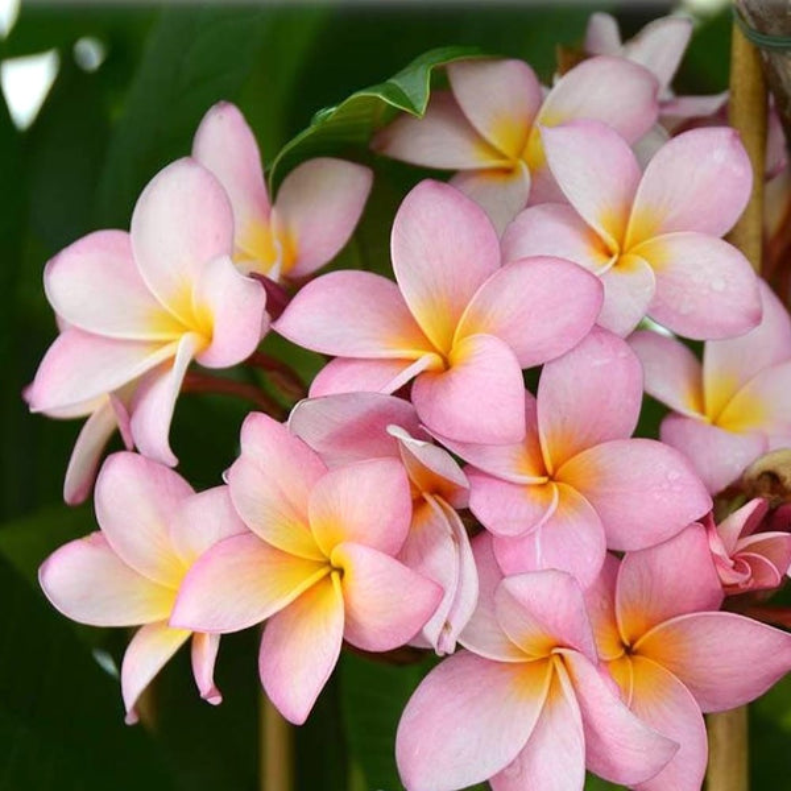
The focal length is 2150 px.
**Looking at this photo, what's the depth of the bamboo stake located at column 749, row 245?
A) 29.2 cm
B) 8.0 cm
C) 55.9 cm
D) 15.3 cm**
C

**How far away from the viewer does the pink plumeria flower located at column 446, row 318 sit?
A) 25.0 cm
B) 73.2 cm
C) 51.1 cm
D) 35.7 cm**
C

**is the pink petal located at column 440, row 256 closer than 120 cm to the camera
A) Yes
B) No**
A

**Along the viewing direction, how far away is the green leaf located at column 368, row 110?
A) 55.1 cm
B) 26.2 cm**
A

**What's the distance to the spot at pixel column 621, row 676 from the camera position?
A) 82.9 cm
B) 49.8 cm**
B

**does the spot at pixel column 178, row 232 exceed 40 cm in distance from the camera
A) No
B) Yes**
B

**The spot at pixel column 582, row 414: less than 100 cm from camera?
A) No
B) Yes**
B

